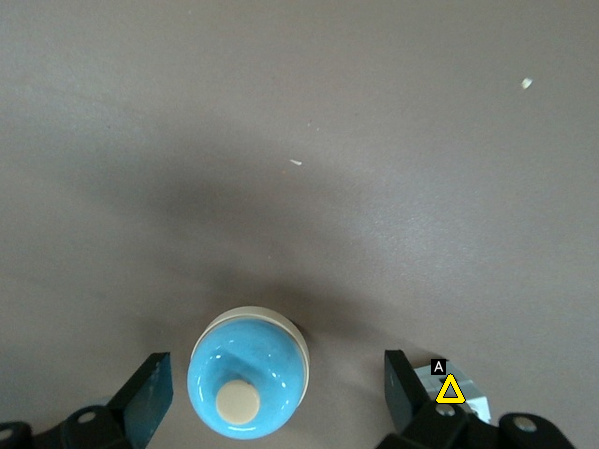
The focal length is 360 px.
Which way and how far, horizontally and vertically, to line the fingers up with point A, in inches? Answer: 3.2 inches to the right, then 0.6 inches down
